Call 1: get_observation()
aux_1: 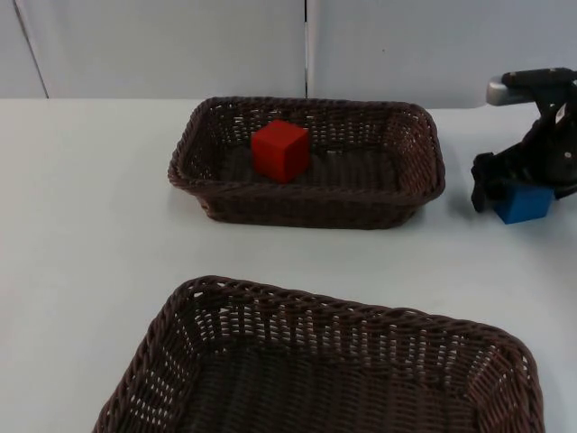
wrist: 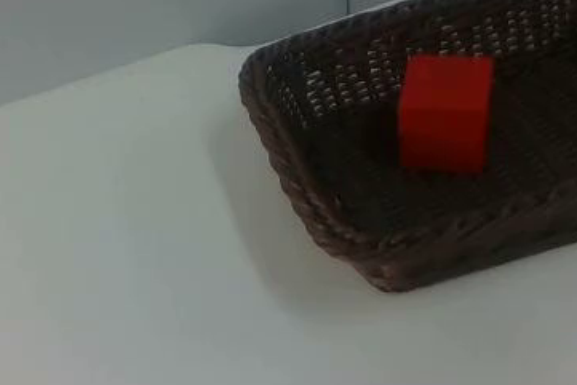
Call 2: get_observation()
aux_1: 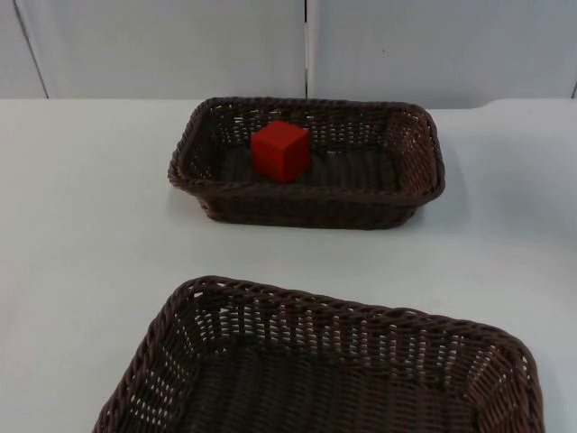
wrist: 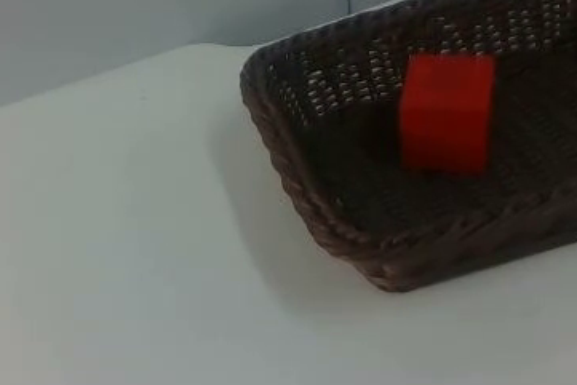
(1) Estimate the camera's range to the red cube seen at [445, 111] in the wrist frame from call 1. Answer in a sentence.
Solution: The red cube seen at [445, 111] in the wrist frame from call 1 has a depth from the camera of 21.8 inches.
